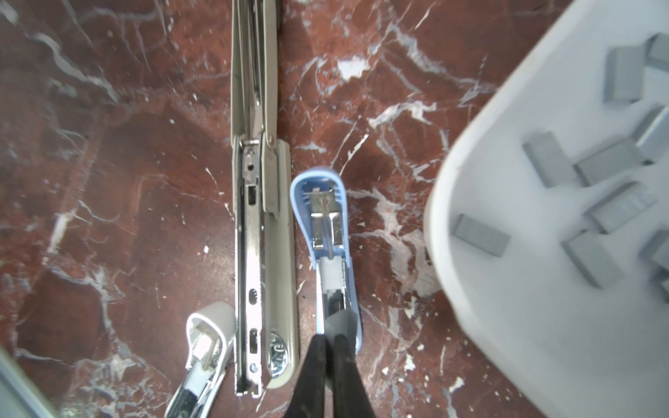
1. To drag the staples away from the centre of the photo, which way should it be pulled, right or left?
right
2. From the viewpoint of someone looking out from the camera, is the staples on their left or right?
right
